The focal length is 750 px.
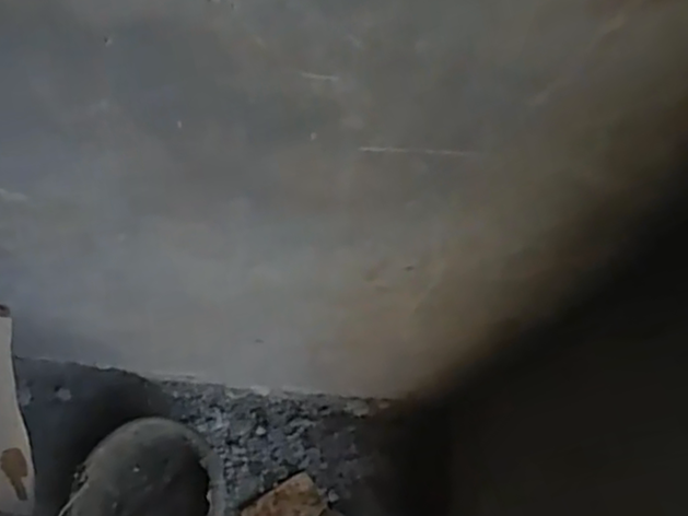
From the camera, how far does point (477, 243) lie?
566 millimetres

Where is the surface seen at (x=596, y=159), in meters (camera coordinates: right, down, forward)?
(0.139, -0.057, 0.442)

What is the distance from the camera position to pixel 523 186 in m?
0.479

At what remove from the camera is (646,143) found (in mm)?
425

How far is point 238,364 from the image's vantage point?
101.6 cm

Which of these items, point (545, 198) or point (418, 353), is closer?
point (545, 198)

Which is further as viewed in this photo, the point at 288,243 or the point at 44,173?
the point at 288,243

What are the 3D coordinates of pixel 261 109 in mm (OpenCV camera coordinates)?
(-46, -82, 404)

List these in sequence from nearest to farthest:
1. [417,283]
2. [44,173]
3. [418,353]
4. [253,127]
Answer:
[253,127] → [44,173] → [417,283] → [418,353]

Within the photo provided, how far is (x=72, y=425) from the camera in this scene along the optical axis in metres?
1.267

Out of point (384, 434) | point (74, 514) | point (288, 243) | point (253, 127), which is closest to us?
point (253, 127)

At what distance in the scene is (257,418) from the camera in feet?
4.253

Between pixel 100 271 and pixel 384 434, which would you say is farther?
pixel 384 434

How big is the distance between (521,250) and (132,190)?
11.13 inches

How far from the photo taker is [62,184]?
0.495 metres

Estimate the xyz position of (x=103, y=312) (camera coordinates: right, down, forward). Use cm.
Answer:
(-27.4, 6.2, 82.5)

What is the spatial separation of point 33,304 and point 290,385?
0.422 metres

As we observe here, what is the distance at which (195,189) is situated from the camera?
49.8 centimetres

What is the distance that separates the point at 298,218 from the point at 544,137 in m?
0.186

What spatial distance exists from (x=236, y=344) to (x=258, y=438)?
431 mm

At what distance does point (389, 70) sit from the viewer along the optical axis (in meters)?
0.367

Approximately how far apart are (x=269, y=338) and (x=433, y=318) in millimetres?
224

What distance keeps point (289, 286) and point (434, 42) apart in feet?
1.220
